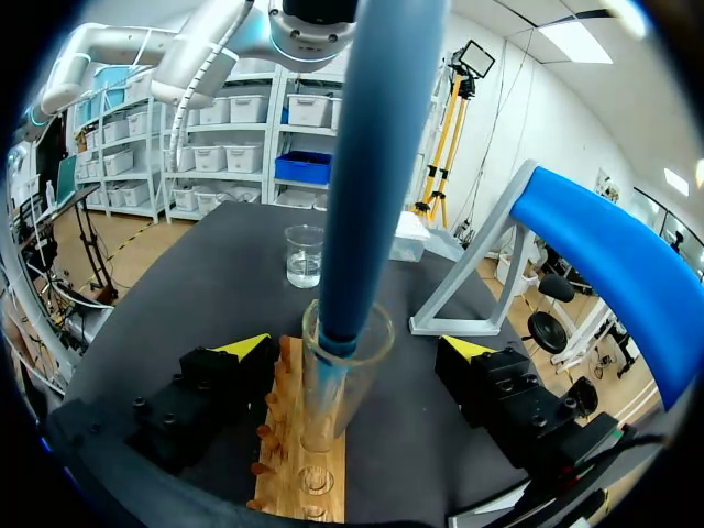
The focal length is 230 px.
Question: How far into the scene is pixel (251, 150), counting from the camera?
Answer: 1.53 m

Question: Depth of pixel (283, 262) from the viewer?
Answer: 0.41 m

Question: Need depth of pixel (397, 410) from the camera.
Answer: 0.21 m

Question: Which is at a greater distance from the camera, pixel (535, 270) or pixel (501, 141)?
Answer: pixel (535, 270)

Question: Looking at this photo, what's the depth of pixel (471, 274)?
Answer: 0.49 m

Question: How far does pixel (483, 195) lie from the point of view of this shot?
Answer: 2.27 m

